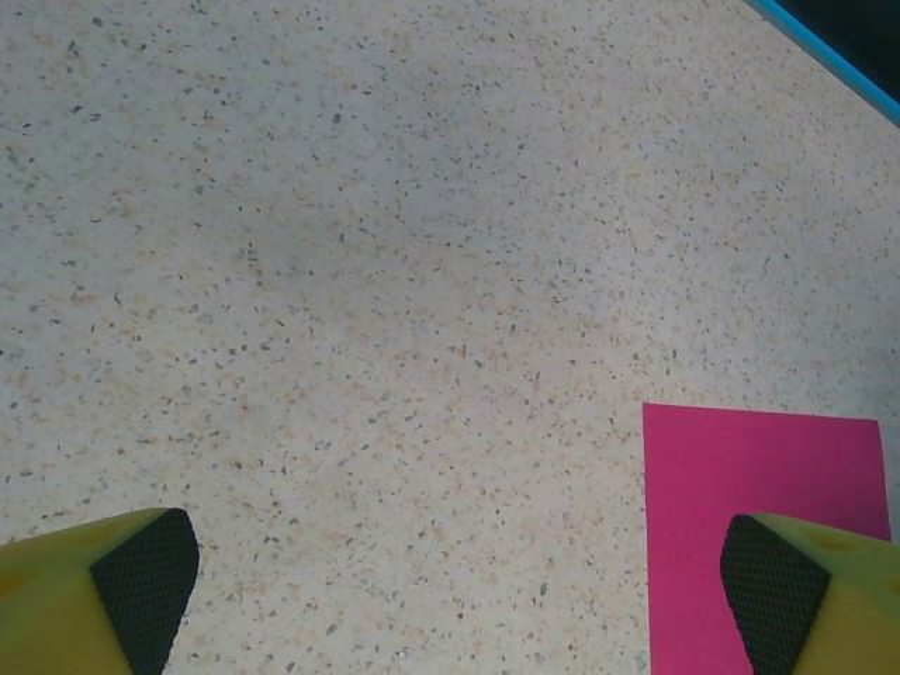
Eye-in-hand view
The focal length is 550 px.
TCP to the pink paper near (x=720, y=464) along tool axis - 16.6 centimeters
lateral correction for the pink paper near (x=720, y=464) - right
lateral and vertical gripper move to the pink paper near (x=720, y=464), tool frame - 14.2 centimeters right, 12.3 centimeters down
